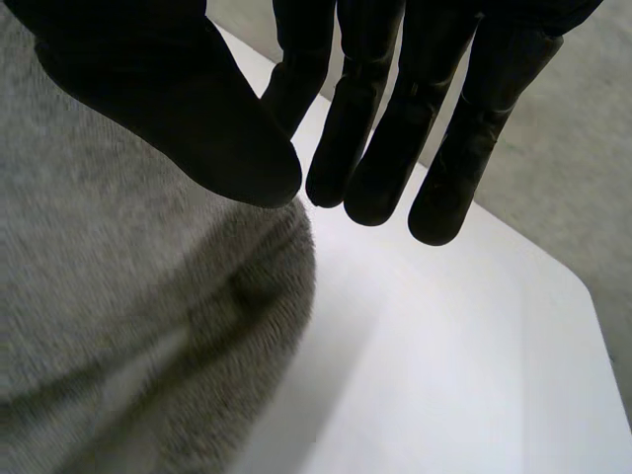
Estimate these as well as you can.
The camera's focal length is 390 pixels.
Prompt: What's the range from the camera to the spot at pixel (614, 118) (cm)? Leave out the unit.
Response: 56.3

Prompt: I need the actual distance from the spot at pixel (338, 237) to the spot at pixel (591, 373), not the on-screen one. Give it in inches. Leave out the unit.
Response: 13.0

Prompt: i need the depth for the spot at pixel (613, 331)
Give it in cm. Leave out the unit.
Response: 67.3

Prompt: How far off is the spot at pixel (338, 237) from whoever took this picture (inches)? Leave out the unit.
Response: 15.6

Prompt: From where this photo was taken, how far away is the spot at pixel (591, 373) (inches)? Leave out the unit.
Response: 17.1

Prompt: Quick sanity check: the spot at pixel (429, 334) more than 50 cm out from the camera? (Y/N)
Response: N

